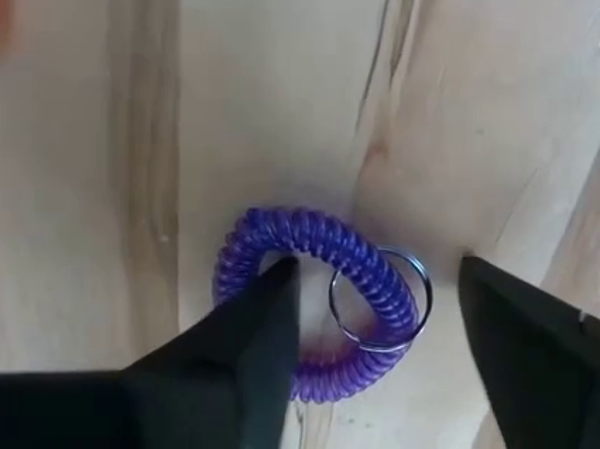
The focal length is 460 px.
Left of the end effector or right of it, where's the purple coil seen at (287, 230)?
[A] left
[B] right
[A] left
